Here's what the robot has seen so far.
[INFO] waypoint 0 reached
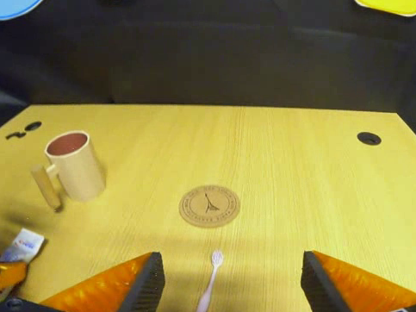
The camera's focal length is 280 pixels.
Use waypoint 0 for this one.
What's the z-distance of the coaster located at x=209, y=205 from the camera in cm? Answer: 40 cm
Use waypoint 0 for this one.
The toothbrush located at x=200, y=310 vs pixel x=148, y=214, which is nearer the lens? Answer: The toothbrush located at x=200, y=310
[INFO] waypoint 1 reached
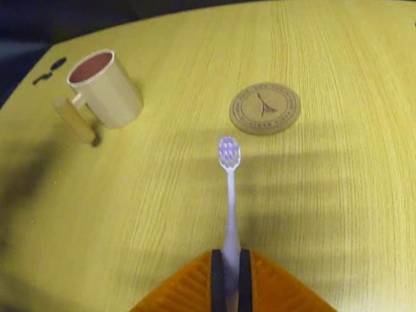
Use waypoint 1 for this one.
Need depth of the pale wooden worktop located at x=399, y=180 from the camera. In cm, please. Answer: 24 cm
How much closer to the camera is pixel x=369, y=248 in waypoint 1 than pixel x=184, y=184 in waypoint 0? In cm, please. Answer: 23 cm
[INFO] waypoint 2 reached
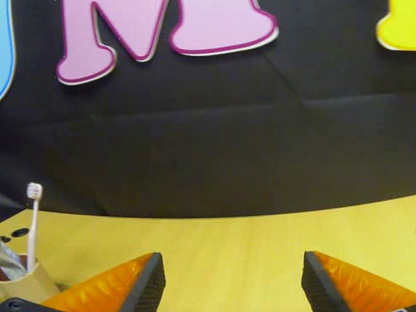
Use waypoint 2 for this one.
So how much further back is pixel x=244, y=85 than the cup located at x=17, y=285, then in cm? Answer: 16 cm
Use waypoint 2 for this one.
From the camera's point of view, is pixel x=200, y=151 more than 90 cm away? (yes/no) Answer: No
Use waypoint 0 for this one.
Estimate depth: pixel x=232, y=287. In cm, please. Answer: 29 cm
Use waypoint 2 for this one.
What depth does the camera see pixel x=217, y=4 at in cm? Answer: 33 cm
